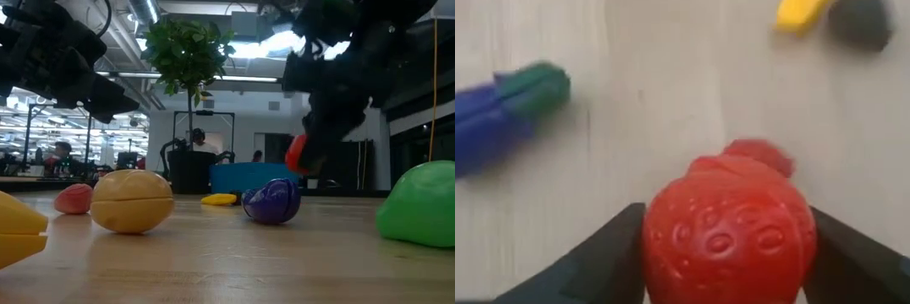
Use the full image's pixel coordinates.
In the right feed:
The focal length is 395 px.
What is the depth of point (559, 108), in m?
0.161
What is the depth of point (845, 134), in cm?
16.5
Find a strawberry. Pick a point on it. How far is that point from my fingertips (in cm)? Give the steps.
Where the fingertips would meet: at (726, 230), depth ≈ 10.9 cm
Strawberry: at (726, 267), depth ≈ 7.8 cm
Ahead = object depth − fingertip depth = 7.8 − 10.9 = -3.1 cm
Right of the fingertips ≈ -0.3 cm
Down from the fingertips ≈ 0.2 cm
Distance = √(ahead² + right² + down²) = √((-3.1)² + (-0.3)² + 0.2²) = 3.1 cm
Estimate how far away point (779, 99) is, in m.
0.171
